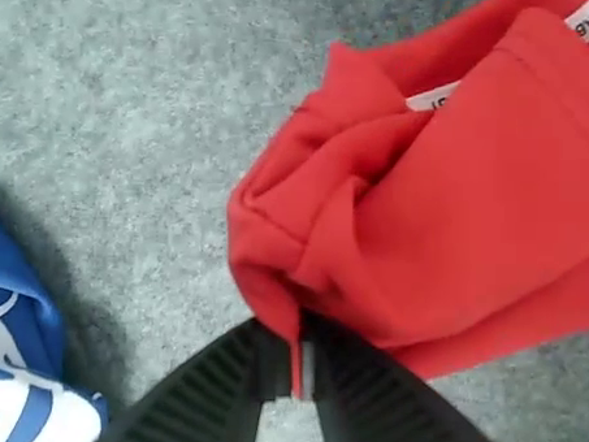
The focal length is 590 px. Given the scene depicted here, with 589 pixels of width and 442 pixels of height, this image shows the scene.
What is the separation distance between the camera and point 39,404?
19.7 cm

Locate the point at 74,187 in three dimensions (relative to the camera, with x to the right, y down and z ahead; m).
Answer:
(-0.078, -0.012, 0.214)

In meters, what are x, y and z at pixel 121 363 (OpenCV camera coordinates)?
(-0.068, 0.056, 0.235)

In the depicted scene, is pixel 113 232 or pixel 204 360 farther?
pixel 113 232

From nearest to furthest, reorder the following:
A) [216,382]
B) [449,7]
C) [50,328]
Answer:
[216,382]
[449,7]
[50,328]

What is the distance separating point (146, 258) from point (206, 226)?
0.026 m

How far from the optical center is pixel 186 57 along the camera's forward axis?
198mm

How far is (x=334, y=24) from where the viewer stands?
0.191m

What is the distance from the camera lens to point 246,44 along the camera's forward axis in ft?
0.640

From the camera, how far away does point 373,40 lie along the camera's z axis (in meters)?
0.192

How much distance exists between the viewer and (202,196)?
8.32 inches

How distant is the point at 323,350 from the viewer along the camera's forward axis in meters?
0.118

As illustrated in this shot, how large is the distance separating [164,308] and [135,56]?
0.301 ft

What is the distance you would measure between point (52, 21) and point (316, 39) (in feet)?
0.282

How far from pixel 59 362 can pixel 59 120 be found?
87 millimetres

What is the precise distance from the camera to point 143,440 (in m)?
0.091

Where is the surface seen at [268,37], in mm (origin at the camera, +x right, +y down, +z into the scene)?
(-8, -60, 194)

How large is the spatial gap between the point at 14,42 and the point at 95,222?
6.5 cm

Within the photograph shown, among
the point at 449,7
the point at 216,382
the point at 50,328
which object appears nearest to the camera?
the point at 216,382

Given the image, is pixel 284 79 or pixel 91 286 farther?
pixel 91 286

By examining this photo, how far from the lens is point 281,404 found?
0.768ft

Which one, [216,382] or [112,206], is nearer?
[216,382]

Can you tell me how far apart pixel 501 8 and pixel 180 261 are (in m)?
0.137
